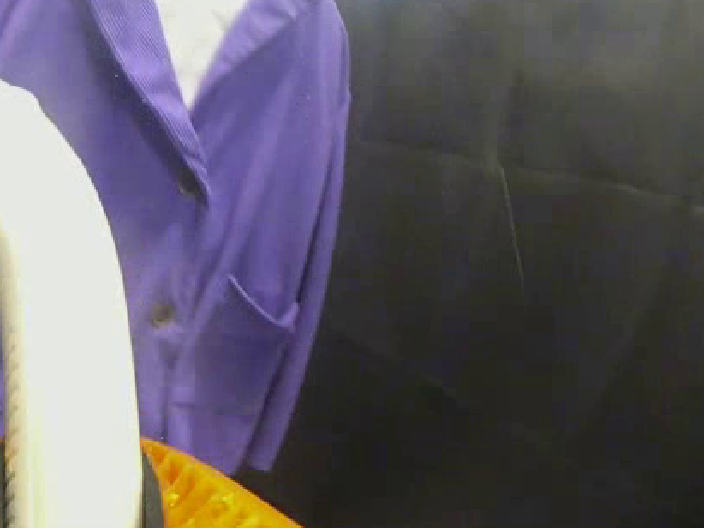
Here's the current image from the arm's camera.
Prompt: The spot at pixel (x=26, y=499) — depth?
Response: ~0.089 meters.

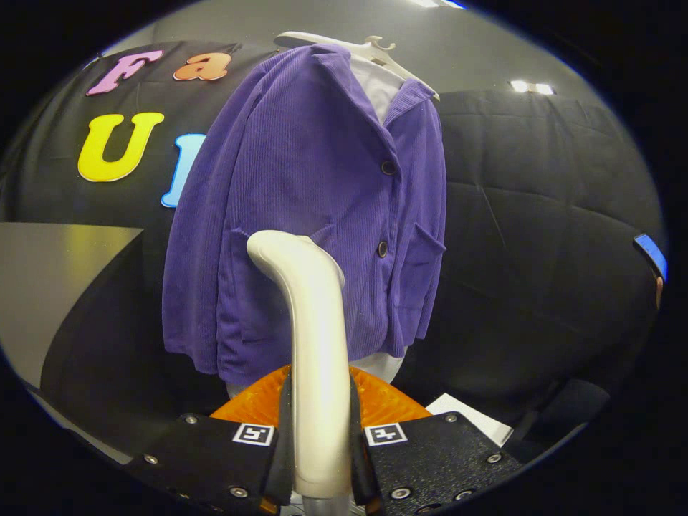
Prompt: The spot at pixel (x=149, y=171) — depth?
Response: ~0.509 meters.

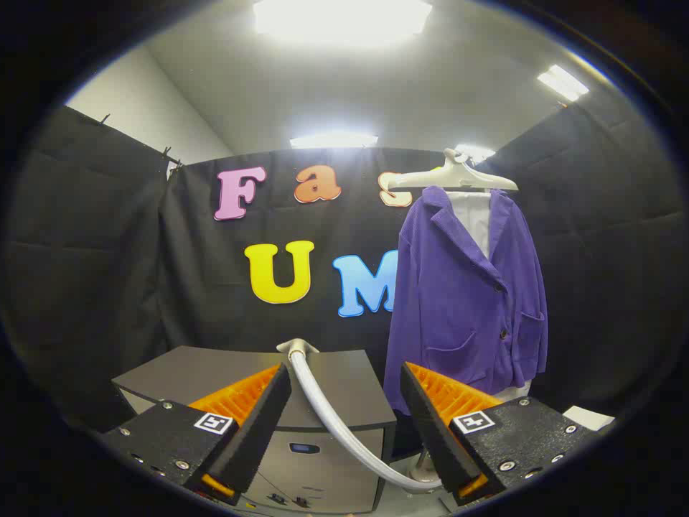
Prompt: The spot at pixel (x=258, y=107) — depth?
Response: ~1.658 meters.

